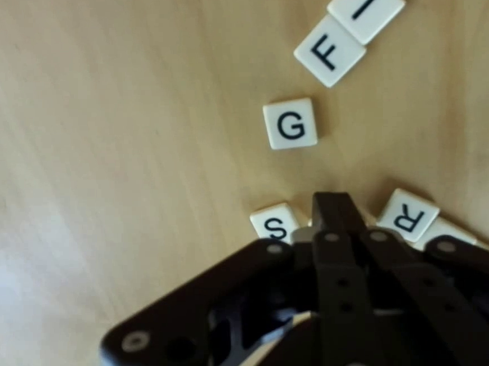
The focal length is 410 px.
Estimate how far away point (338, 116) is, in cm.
15.8
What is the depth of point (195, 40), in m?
0.157
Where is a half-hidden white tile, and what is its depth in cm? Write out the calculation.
Pixel: (410, 212)
Opposite edges: (386, 205), (428, 226)
Apparent size = √((428 − 386)² + (226 − 205)²) = 47 px
Real size ≈ 1.8 cm
Depth = focal length × real size / apparent size = 410 × 1.8 / 47 = 15.7 cm
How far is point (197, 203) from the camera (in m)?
0.189
